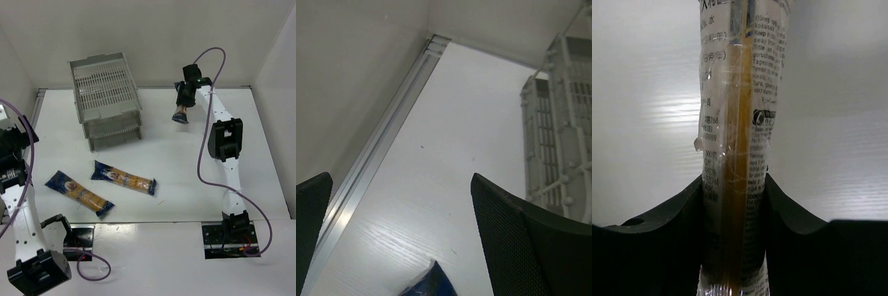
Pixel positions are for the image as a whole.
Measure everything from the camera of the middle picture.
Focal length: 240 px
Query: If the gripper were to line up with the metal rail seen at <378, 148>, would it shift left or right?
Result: left
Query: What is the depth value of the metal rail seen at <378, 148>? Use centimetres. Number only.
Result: 47.9
